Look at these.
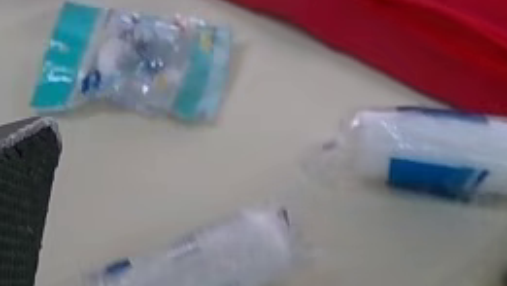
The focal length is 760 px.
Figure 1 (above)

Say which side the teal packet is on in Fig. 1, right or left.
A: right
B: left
B
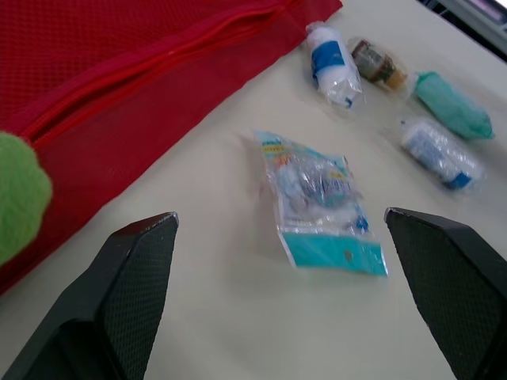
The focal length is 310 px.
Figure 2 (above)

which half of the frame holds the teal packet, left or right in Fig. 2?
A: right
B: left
A
